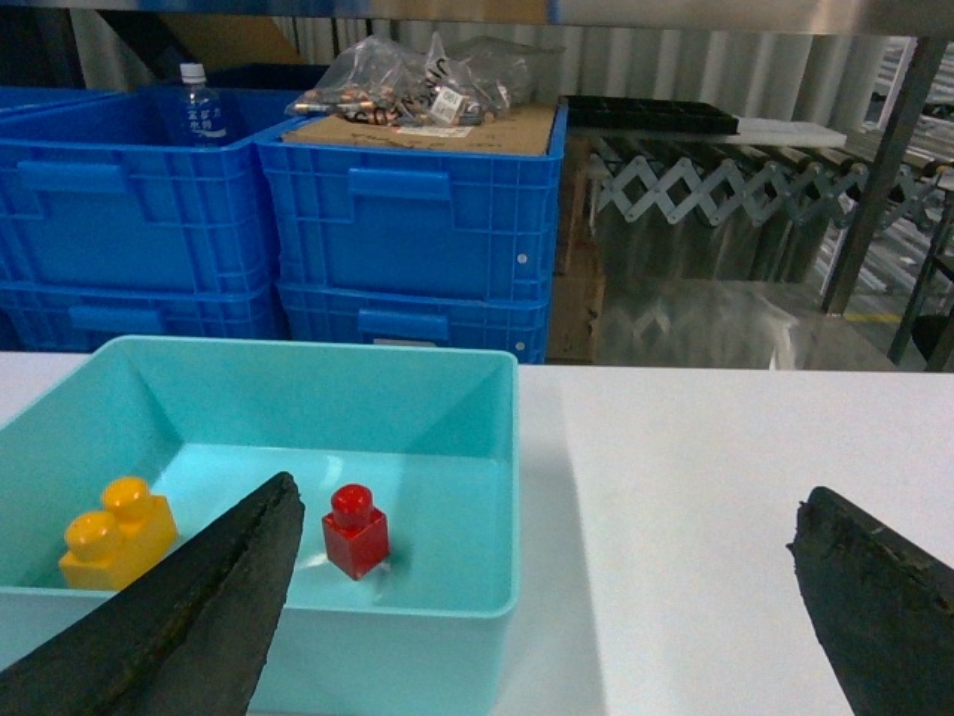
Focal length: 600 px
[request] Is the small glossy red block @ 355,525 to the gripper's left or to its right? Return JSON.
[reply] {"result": "left"}
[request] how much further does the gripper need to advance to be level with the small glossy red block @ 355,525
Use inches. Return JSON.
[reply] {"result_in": 8}
